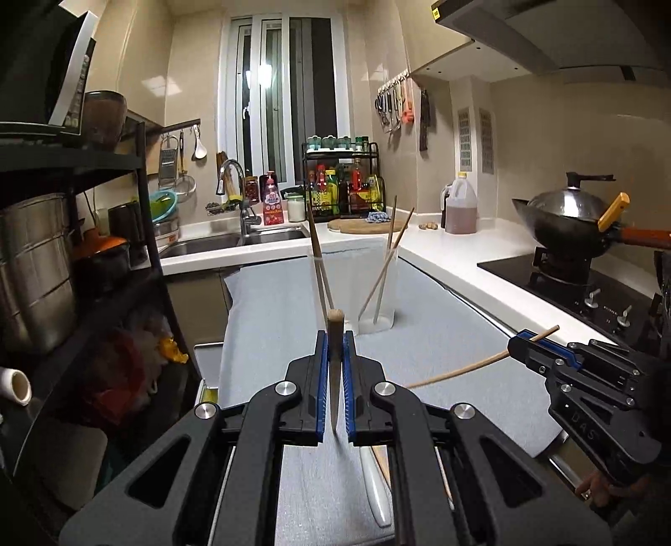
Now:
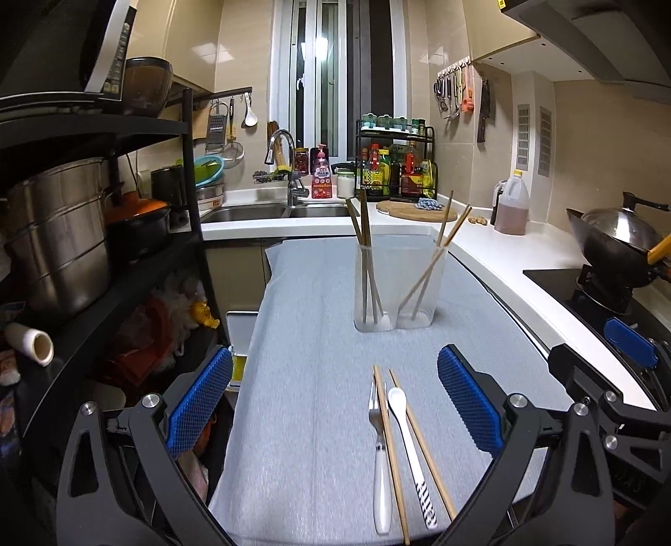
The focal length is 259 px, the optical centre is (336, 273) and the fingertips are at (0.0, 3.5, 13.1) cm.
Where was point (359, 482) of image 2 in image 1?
[348, 480]
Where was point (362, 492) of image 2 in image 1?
[353, 489]
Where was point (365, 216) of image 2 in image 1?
[315, 229]
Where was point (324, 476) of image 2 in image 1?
[313, 479]
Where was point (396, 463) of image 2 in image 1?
[381, 453]
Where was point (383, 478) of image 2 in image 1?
[371, 472]
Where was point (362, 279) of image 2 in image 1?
[319, 292]
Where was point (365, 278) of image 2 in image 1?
[321, 289]
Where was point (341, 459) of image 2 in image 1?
[326, 460]
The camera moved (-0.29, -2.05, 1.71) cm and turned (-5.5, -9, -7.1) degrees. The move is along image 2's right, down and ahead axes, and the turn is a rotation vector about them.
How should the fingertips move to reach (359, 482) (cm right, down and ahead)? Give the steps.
Match in image 1: (348, 480)
Lens distortion: too large to triangulate
Depth ≈ 19.6 cm
Right of the camera ≈ 2.3 cm
Down from the camera ≈ 21.0 cm
From the fingertips = (right, down, depth) - fingertips = (2.3, 21.0, 19.6) - (0.0, 3.5, 13.1) = (2.3, 17.5, 6.5) cm
Would the fingertips close on that exact spot? no
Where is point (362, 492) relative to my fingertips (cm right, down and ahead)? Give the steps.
Match in image 1: (353, 489)
Lens distortion: too large to triangulate
Depth ≈ 18.6 cm
Right of the camera ≈ 2.6 cm
Down from the camera ≈ 21.5 cm
From the fingertips = (right, down, depth) - fingertips = (2.6, 21.5, 18.6) - (0.0, 3.5, 13.1) = (2.6, 18.0, 5.5) cm
Would the fingertips close on that exact spot? no
